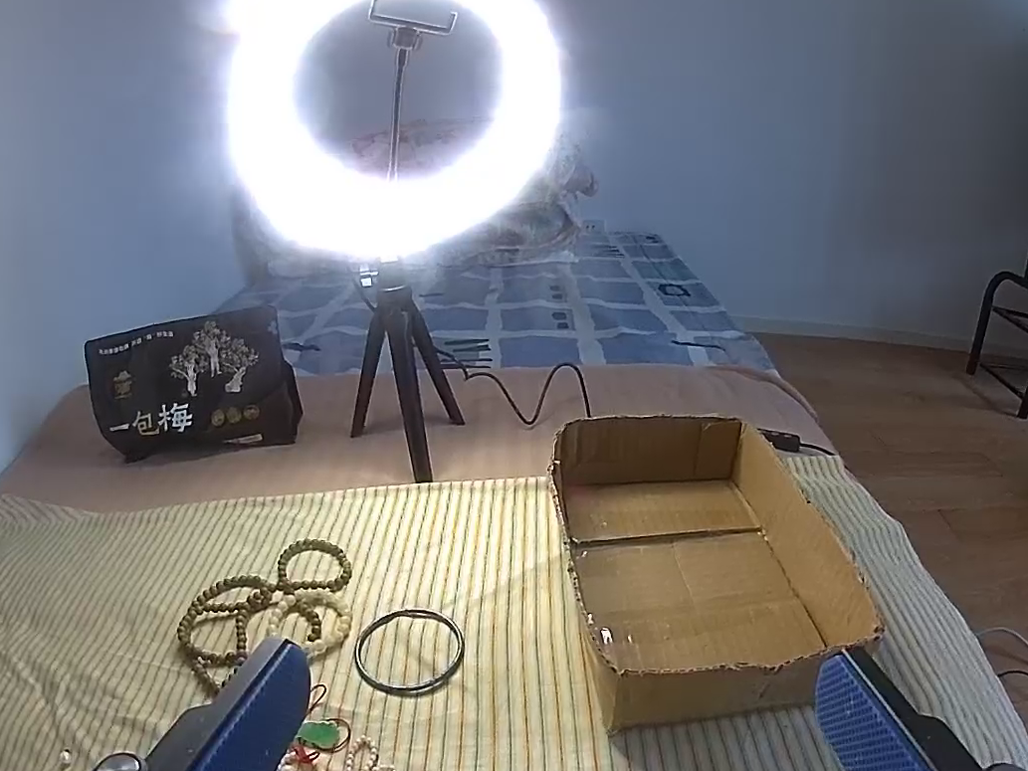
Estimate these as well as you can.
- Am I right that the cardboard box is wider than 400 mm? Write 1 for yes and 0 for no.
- 0
